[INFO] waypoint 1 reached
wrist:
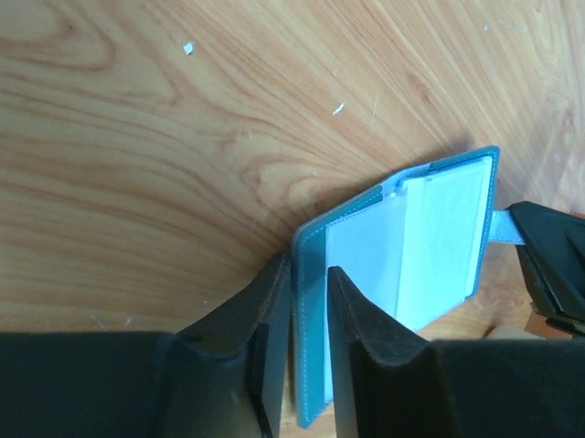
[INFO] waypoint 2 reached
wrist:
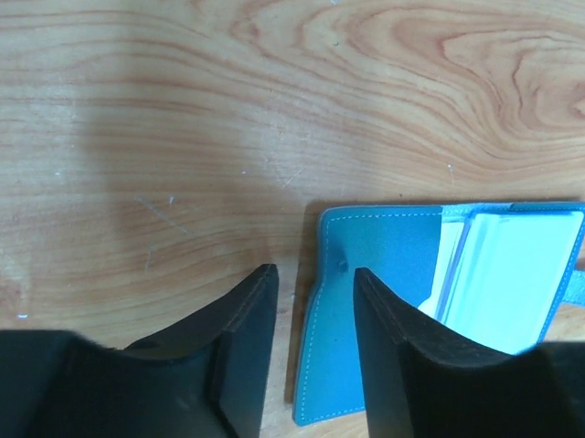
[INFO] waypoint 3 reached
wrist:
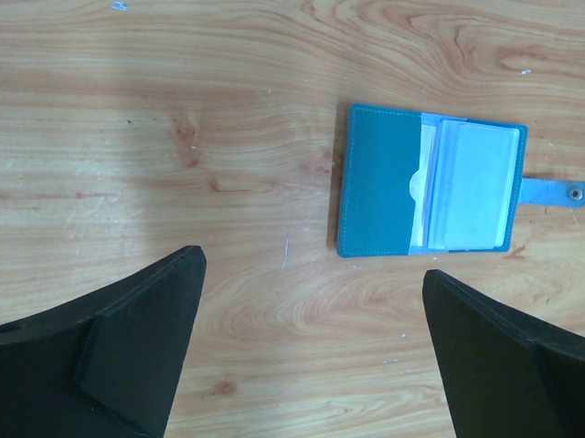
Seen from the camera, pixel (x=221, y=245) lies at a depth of 25.9 cm.
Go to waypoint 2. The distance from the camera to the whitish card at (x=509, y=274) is 18.9 cm.
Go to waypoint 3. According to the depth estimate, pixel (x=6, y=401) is 6.4 cm from the camera.
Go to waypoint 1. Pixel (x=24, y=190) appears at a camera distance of 9.0 cm.
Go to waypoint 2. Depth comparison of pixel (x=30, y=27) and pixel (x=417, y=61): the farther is pixel (x=417, y=61).
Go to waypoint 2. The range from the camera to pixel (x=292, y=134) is 13.7 cm.
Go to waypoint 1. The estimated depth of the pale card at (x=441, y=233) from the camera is 20.8 cm.
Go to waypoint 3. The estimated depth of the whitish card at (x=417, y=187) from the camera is 28.3 cm.
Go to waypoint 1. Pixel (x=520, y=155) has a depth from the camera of 30.8 cm.
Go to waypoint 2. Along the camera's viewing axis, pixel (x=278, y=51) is 12.6 cm out.
